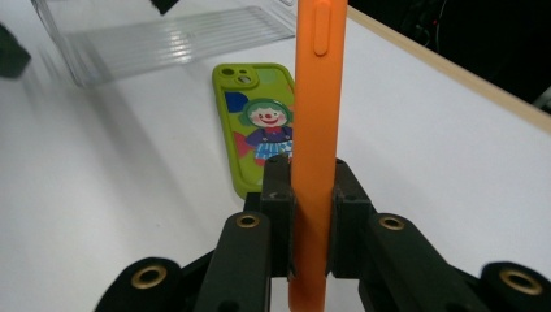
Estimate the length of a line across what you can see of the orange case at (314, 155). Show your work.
Physical size: about 1.1 cm
Endpoints: (293, 154), (336, 157)
Size in the image = sqrt((336 - 293)^2 + (157 - 154)^2) = 43 px
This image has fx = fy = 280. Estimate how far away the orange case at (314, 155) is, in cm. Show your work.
Distance = focal length * physical size / size in the image = 280 * 1.1 / 43 = 7.2 cm
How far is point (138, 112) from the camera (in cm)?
23.1
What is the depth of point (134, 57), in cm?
27.7
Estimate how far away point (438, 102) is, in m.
0.307
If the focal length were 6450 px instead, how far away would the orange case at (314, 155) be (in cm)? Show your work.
Distance = focal length * physical size / size in the image = 6450 * 1.1 / 43 = 165.0 cm
